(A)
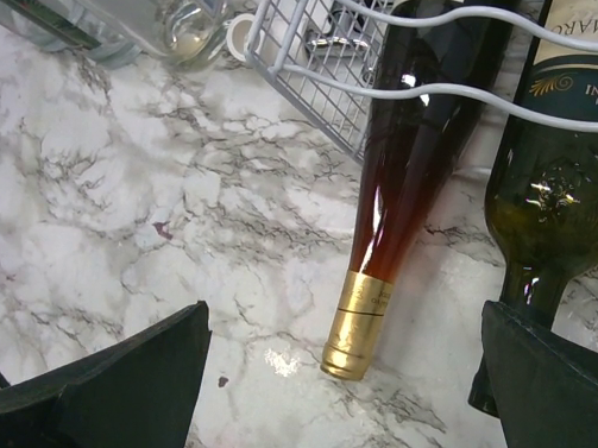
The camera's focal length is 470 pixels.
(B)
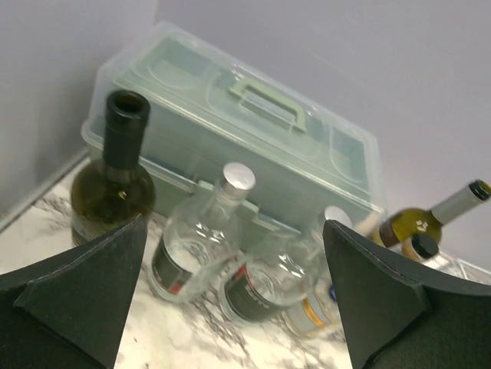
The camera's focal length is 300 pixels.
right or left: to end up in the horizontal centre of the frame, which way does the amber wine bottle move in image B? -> right
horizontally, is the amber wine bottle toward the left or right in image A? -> right
